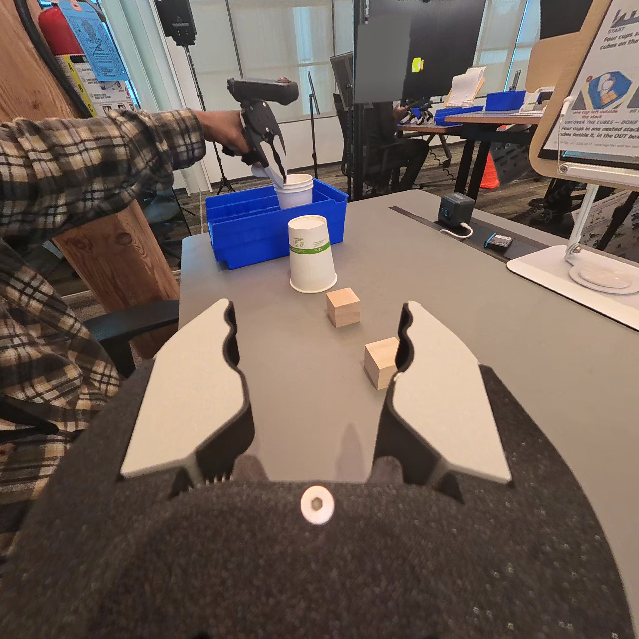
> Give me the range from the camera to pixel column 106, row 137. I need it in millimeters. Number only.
409
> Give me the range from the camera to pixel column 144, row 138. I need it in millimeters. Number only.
446
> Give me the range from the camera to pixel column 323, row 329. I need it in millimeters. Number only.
396
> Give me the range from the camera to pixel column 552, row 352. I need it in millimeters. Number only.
328
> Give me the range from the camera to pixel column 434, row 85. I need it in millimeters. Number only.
3831
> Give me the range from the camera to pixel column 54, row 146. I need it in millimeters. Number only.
371
